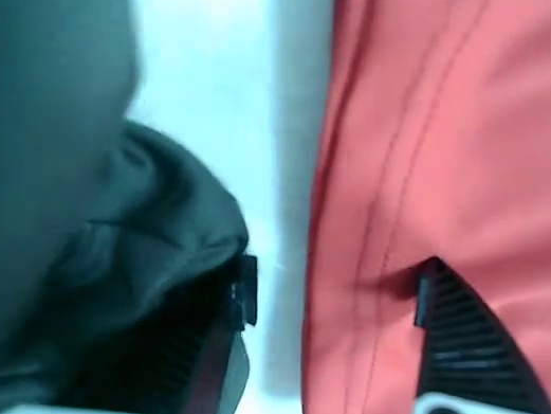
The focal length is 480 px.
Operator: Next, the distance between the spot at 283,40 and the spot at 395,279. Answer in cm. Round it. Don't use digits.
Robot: six centimetres
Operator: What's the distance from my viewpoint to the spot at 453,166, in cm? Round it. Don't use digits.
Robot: ten centimetres
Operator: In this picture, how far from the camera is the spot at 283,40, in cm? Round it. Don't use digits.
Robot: eight centimetres
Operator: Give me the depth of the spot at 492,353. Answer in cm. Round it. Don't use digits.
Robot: nine centimetres
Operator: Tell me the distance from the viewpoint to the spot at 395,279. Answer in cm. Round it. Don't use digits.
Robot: eleven centimetres
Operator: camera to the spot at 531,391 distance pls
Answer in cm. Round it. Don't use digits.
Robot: eight centimetres
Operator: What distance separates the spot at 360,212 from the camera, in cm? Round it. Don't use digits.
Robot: ten centimetres
